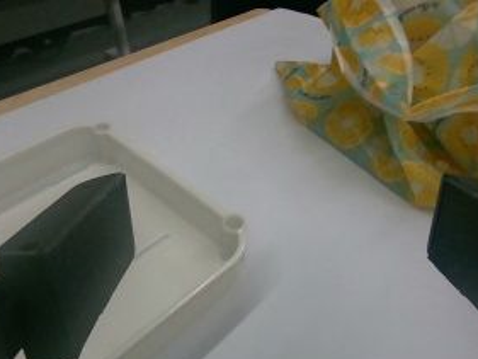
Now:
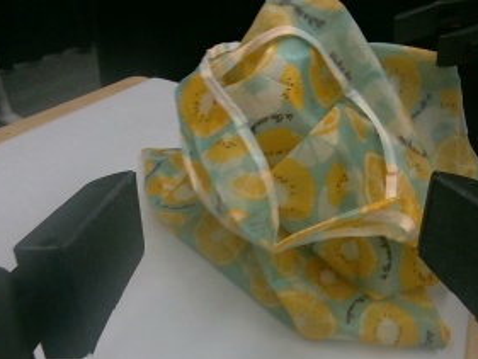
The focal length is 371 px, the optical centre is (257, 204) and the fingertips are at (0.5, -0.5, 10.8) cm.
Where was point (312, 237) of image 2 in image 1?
[441, 111]
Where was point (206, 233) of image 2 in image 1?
[337, 122]
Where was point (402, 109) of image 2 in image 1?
out of view
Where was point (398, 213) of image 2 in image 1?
out of view
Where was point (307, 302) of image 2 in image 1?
[425, 173]
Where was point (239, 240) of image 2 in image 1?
[367, 124]
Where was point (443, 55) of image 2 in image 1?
out of view
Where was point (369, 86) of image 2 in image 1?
out of view
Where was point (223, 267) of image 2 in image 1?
[348, 151]
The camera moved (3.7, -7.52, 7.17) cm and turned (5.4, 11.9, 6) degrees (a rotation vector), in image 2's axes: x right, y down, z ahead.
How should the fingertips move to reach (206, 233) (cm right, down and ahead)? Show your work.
Match in image 1: (337, 122)
Lens distortion: small
With the camera's turn undone = (337, 122) rotated by (-5.4, -11.9, -6) degrees = (251, 156)
Disparity in y = 156 - 233 = -77 px
Pixels from centre = 156 - 204 = -48 px
Depth = (focal length * move down - pixels from centre * move ahead) / disparity = (371 * (-7.52) - (-48) * 7.17) / (-77) = (-2789.92 - (-344.16)) / (-77) = -2445.76 / (-77) = 31.8 cm
Right of the camera = (x - centre x) * depth / focal length = (206 - 257) * 31.8 / 371 = -4.4 cm
Down from the camera = (y - centre y) * depth / focal length = (233 - 204) * 31.8 / 371 = 2.5 cm
From the fingertips = (right, down, depth) - fingertips = (-4.4, 2.5, 31.8) - (0.5, -0.5, 10.8) = (-4.9, 3.0, 21.0) cm
Is that point where the fingertips would close? no
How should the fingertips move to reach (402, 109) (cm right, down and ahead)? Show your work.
Match in image 1: out of view, so can't triangulate
Estimated depth ≈ 26.4 cm
Right of the camera = (x - centre x) * depth / focal length = (402 - 257) * 26.4 / 371 = 10.3 cm
Down from the camera = (y - centre y) * depth / focal length = (109 - 204) * 26.4 / 371 = -6.8 cm
From the fingertips = (right, down, depth) - fingertips = (10.3, -6.8, 26.4) - (0.5, -0.5, 10.8) = (9.8, -6.3, 15.6) cm
Is that point where the fingertips would close? no
